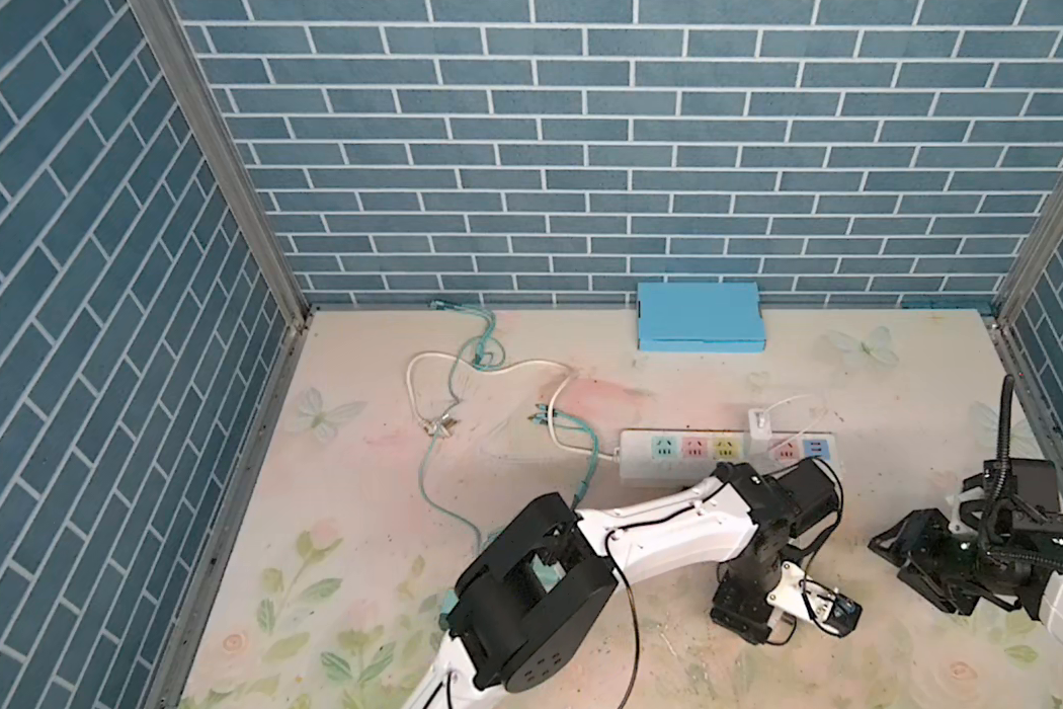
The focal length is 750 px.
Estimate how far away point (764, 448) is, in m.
1.006
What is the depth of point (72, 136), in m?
0.769
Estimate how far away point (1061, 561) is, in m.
0.593
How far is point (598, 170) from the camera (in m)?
1.073
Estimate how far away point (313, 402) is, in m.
1.120
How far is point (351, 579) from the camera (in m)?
0.940
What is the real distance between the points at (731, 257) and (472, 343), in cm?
43.8
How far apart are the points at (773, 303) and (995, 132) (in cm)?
40.3
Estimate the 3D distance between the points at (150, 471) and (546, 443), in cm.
49.0
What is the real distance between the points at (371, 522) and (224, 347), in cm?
34.2
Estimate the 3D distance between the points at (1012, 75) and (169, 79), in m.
1.074
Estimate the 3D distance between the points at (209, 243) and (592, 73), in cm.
58.1
